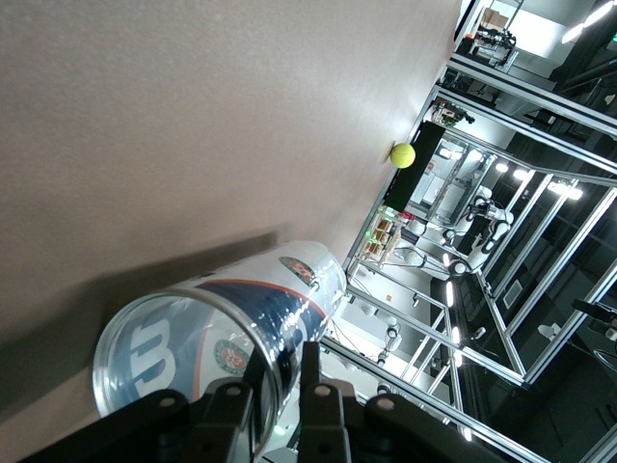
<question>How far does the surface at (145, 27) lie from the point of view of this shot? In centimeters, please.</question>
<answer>9 cm.</answer>
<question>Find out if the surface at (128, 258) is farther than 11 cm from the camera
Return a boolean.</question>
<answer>True</answer>
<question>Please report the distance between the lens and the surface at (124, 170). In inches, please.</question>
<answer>4 in.</answer>
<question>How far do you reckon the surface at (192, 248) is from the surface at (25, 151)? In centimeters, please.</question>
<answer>10 cm.</answer>
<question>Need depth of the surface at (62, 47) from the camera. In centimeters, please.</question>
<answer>8 cm.</answer>
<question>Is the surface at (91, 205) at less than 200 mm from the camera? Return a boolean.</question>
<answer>True</answer>
